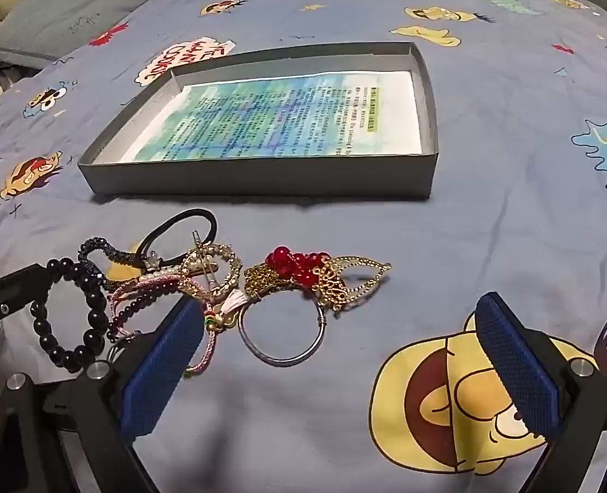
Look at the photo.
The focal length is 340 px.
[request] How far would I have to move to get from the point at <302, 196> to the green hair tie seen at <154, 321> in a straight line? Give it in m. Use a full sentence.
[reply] I don't see a green hair tie.
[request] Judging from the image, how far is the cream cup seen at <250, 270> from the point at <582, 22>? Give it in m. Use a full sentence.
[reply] This image doesn't seem to have a cream cup in it.
[request] red bead ornament visible?
[reply] Yes.
